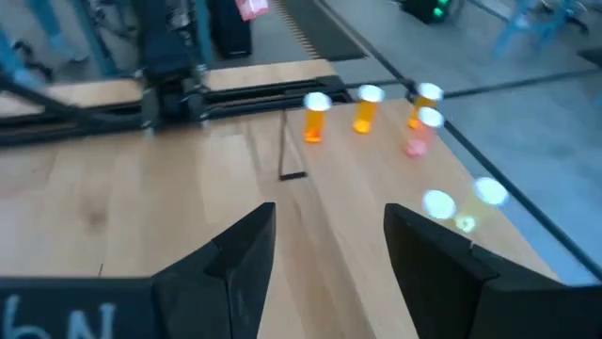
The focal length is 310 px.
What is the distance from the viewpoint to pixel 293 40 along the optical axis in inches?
110.11

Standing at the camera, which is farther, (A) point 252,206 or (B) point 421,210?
(A) point 252,206

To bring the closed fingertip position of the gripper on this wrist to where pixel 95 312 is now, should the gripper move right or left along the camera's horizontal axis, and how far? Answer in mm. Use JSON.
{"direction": "left", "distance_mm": 35}

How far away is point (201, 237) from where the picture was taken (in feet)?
1.485

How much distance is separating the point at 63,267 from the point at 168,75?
36.3 cm

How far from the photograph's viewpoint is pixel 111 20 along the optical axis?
2.183m

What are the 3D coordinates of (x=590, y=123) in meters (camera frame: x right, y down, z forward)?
(2.137, -0.315, 2.197)

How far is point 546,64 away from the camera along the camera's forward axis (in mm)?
2834

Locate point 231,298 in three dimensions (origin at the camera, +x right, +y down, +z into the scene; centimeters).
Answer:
(-1.5, 2.9, 6.6)

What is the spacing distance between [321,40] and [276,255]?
2770 millimetres

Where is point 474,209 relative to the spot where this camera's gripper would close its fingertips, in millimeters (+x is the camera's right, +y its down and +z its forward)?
(162, 23, 186)

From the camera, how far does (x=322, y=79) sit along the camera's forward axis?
73.5cm

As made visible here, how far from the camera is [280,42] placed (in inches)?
108.61

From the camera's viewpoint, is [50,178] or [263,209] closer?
[263,209]

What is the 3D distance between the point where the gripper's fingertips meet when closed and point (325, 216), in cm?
21.7

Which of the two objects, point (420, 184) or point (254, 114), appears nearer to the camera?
point (420, 184)

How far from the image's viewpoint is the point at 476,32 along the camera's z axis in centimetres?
323.8

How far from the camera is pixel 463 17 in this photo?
3519mm

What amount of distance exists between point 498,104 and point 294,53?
1.679 metres

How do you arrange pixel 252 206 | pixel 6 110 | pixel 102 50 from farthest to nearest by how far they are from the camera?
pixel 102 50 → pixel 6 110 → pixel 252 206

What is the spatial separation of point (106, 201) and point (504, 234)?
0.554 metres

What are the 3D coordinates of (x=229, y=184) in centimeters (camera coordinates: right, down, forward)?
(-12.2, 3.0, 52.7)

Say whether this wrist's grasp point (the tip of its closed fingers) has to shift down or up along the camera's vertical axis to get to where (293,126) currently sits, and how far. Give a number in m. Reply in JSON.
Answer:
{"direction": "up", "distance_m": 0.074}

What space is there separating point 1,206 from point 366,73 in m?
2.417

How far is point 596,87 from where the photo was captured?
2.576 m

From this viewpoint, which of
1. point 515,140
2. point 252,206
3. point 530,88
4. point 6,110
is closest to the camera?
point 252,206

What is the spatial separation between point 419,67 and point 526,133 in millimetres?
998
